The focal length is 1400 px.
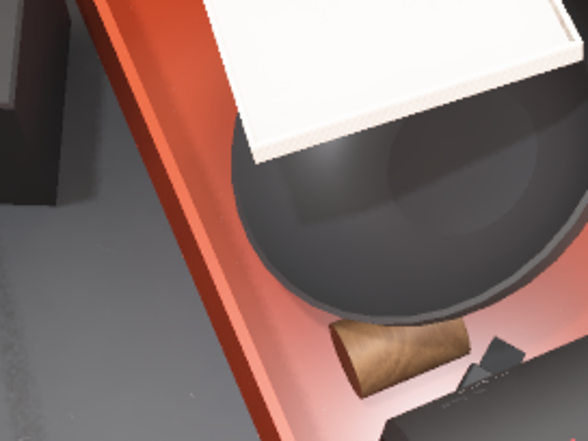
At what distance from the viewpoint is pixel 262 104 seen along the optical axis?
23.30 inches

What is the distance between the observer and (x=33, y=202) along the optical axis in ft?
2.23

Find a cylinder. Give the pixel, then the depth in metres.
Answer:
(394,351), 0.628 metres

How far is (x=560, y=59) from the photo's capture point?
22.75 inches

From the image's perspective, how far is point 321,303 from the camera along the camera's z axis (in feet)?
2.02

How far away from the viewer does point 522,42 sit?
1.929 ft

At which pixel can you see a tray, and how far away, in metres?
[381, 14], 0.608 metres
